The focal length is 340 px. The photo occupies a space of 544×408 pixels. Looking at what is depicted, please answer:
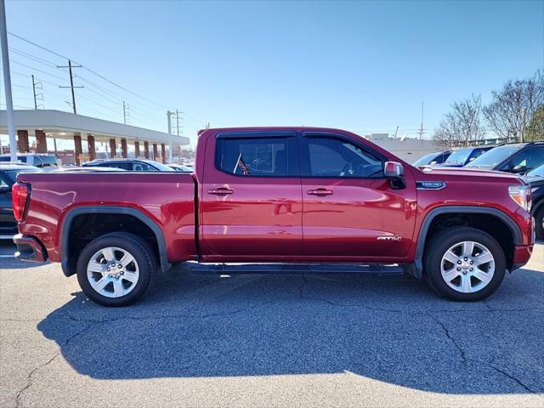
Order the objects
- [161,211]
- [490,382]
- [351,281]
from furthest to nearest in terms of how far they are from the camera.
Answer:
[351,281] → [161,211] → [490,382]

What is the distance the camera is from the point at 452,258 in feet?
13.1

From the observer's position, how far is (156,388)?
2600 mm

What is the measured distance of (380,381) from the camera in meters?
2.66

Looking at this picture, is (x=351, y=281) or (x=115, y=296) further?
(x=351, y=281)

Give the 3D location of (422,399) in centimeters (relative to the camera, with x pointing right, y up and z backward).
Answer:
(107, -139, -246)

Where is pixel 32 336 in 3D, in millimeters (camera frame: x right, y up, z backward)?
(-2373, -1311, -3410)

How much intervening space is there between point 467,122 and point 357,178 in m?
31.8

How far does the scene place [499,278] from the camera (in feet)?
13.0

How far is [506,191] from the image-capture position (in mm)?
3924

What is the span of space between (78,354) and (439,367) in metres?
3.12

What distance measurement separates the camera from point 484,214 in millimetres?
4078

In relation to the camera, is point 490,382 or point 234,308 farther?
point 234,308

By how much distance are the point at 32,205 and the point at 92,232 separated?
709 millimetres

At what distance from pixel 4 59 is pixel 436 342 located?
16.3 meters

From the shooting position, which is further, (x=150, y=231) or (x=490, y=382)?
(x=150, y=231)

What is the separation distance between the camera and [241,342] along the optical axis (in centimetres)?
321

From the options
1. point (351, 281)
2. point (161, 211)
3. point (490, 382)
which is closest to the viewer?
point (490, 382)

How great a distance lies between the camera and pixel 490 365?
2838 mm

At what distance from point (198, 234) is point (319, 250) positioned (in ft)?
4.64

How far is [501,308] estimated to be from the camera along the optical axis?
153 inches

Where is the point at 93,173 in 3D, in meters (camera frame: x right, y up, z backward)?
(-2.07, 0.35, -3.99)

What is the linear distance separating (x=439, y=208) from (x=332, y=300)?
1621mm
